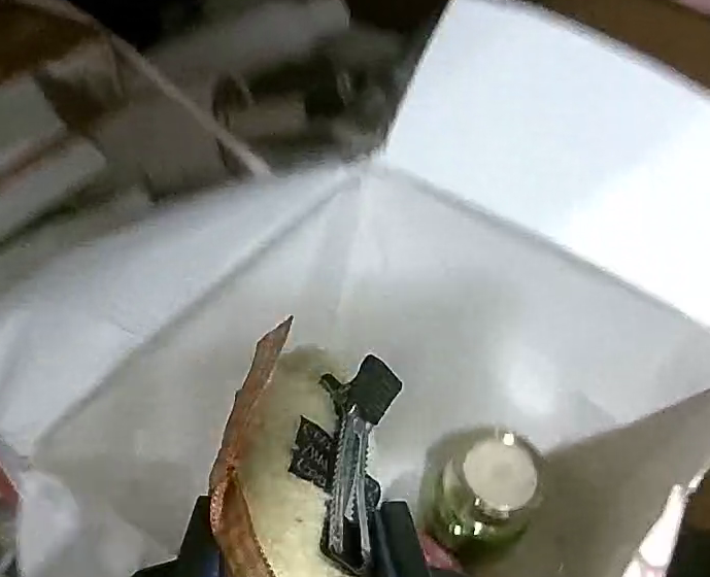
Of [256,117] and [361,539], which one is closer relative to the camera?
[361,539]

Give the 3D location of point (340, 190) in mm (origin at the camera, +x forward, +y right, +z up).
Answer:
(215, -5, 34)

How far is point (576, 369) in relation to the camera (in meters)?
0.231

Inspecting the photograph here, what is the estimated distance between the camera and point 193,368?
185 mm

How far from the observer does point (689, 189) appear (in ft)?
0.621

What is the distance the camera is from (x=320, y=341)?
0.258 meters

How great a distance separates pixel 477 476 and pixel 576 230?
0.367 feet

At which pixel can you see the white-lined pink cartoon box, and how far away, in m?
[498, 314], 0.235 m

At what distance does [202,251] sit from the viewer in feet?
0.611

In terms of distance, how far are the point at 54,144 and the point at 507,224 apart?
0.223 m

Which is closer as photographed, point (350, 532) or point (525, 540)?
point (350, 532)

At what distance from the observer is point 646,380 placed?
214mm

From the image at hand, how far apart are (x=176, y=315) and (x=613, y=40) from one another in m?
0.405

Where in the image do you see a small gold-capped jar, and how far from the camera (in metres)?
[483,490], 0.249 metres

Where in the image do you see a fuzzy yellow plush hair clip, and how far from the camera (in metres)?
(302, 499), 0.108 metres

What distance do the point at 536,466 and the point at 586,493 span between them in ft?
0.089

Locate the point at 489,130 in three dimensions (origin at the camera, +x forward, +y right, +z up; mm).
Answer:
(209, 46, 54)

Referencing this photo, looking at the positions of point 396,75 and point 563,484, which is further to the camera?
point 396,75

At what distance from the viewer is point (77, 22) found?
11.48 inches

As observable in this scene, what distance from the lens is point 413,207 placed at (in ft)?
0.739
